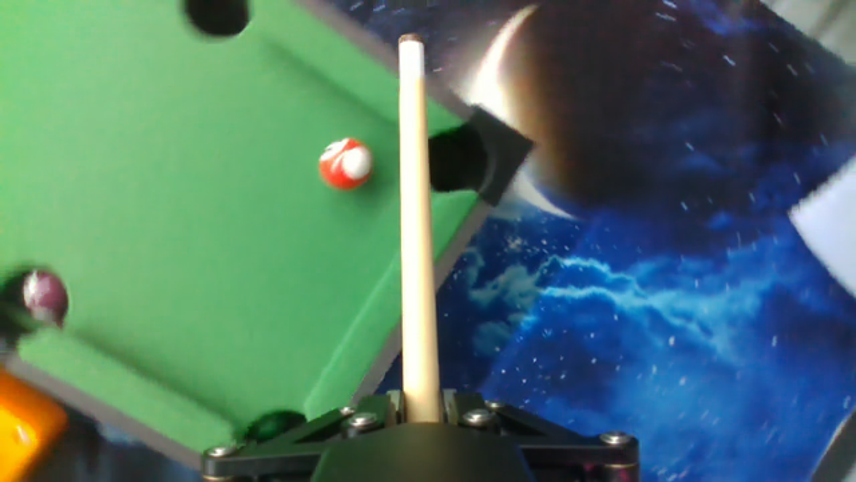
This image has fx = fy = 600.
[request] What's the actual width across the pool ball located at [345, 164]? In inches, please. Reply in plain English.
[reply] The pool ball located at [345, 164]: about 1.0 inches.
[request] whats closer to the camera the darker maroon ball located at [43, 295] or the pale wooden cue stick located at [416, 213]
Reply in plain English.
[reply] The pale wooden cue stick is nearer.
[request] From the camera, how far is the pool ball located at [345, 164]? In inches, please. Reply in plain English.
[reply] The pool ball located at [345, 164] sits about 11.5 inches away.
